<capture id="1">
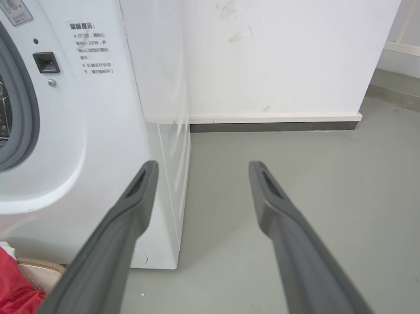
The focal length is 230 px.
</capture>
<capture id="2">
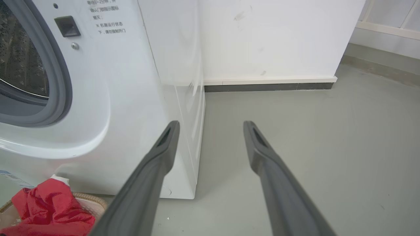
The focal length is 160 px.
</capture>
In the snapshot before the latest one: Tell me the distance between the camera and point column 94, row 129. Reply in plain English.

The range from the camera to point column 94, row 129 is 269 millimetres.

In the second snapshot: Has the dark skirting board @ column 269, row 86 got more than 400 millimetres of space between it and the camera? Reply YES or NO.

YES.

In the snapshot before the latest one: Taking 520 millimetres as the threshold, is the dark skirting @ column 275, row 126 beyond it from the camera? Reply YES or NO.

YES.

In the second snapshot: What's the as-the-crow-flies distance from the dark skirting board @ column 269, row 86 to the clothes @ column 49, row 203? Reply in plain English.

A string stretched from the dark skirting board @ column 269, row 86 to the clothes @ column 49, row 203 would measure 926 millimetres.

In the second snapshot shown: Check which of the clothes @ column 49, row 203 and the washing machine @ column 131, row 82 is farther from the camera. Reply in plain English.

Between the clothes @ column 49, row 203 and the washing machine @ column 131, row 82, the more distant from the lens is the clothes.

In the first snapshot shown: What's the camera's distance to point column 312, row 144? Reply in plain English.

Point column 312, row 144 has a depth from the camera of 892 millimetres.

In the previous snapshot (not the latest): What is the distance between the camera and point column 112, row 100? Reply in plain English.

The camera is separated from point column 112, row 100 by 245 millimetres.

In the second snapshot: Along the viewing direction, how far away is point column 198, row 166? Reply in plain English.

Point column 198, row 166 appears at a camera distance of 572 millimetres.

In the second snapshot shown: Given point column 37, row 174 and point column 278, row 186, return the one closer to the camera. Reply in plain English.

Comparing point column 37, row 174 and point column 278, row 186, the smaller distance from the camera belongs to point column 278, row 186.

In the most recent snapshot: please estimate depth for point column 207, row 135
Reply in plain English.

The picture puts point column 207, row 135 at a depth of 681 millimetres.

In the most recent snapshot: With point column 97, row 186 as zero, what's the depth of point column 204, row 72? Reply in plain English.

The difference in camera distance, point column 204, row 72 minus point column 97, row 186, is 415 millimetres.

